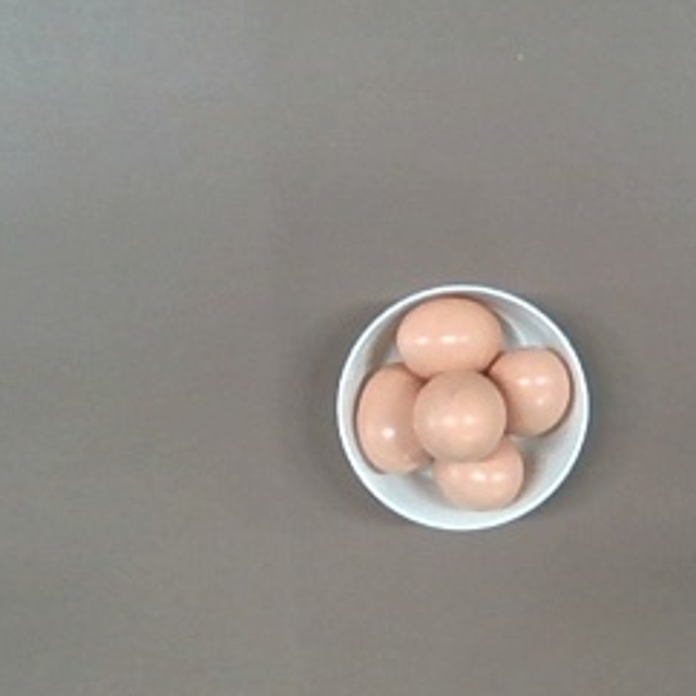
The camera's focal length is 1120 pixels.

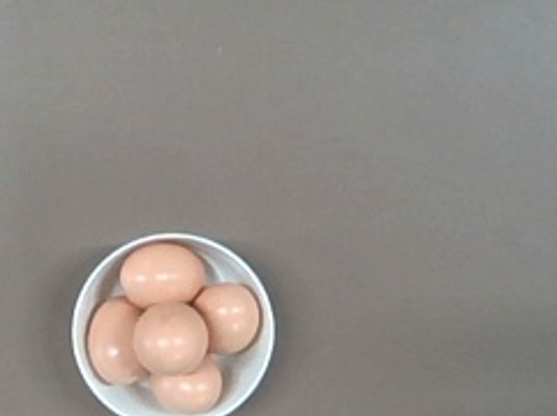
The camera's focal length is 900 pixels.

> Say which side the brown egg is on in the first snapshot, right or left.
Right
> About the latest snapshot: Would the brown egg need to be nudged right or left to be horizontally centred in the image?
Right
